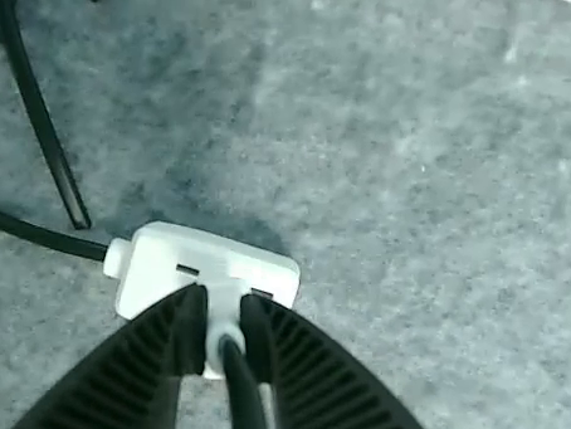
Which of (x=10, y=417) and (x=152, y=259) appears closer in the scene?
(x=152, y=259)

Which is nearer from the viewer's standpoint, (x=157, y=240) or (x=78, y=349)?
(x=157, y=240)

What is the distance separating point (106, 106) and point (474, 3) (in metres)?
0.113

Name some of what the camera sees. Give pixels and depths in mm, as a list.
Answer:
- socket (208, 264): 153 mm
- plug (223, 342): 119 mm

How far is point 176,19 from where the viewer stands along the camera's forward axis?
0.165 meters

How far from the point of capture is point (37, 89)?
0.531 feet

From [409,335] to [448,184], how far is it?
0.048 m

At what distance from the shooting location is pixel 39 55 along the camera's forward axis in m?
0.166

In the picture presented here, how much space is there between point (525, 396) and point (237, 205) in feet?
0.355

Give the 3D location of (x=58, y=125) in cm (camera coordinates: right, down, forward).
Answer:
(-6.9, -2.7, 17.0)

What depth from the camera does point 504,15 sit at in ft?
0.544

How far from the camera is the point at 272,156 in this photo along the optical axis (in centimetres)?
17.1

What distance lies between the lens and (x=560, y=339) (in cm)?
17.9

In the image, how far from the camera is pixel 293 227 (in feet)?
0.572

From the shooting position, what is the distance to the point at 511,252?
0.573 feet

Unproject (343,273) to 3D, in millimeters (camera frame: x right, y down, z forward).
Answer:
(18, 18, 177)
